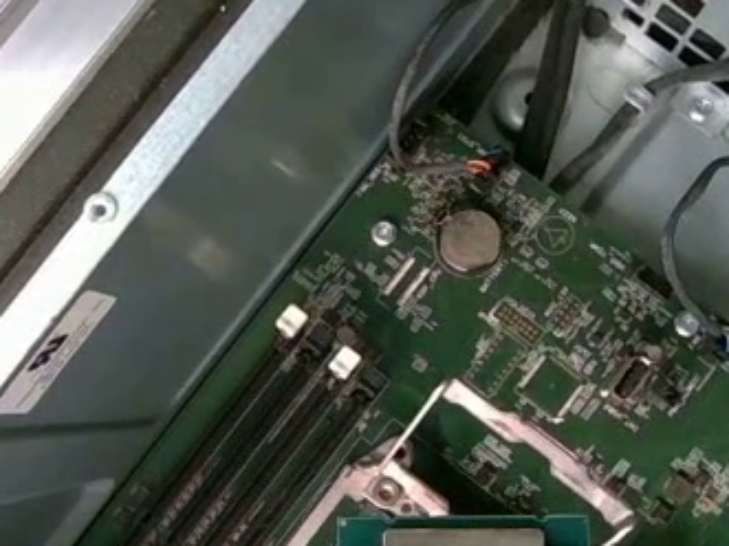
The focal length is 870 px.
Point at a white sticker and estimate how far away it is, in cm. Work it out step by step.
Location: (89, 311)
Opposite edges: (7, 415), (101, 293)
Size in the image = √((101 − 7)² + (415 − 293)²) = 154 px
True size ≈ 3.1 cm
Depth = focal length × true size ÷ size in the image = 870 × 3.1 ÷ 154 = 17.5 cm
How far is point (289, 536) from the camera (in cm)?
27.6
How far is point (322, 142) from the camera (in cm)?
23.2
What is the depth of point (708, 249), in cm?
29.3
